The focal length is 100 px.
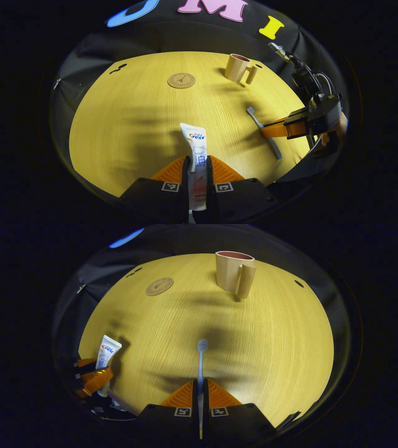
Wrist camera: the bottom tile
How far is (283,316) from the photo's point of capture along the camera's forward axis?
6.04 inches

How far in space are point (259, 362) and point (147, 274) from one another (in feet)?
1.612

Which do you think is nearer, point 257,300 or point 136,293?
point 257,300

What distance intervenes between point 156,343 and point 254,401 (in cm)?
20.7

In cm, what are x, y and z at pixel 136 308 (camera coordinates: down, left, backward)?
(-9.2, 16.8, -21.7)

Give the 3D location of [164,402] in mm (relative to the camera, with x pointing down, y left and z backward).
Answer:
(73, 35, -78)

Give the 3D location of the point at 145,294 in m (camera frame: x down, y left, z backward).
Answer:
(-0.145, 0.154, -0.232)

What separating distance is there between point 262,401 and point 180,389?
0.451 ft

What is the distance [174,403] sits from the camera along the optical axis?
3.09 inches

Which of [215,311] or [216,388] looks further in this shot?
[215,311]

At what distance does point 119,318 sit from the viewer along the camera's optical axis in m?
0.219

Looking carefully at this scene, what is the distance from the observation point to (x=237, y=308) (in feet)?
0.570

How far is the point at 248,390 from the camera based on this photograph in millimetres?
122

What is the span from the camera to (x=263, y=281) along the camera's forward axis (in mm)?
196

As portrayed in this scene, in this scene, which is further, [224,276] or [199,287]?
[199,287]

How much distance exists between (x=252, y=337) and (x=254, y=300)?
98 mm

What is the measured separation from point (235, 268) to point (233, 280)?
0.029 m

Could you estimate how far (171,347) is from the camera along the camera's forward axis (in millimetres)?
165

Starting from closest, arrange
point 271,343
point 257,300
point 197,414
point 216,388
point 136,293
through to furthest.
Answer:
point 197,414, point 216,388, point 271,343, point 257,300, point 136,293

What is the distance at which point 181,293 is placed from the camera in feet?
0.682

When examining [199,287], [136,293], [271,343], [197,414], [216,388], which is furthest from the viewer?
[136,293]

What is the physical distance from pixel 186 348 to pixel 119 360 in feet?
0.557

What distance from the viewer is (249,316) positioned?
16.5 centimetres
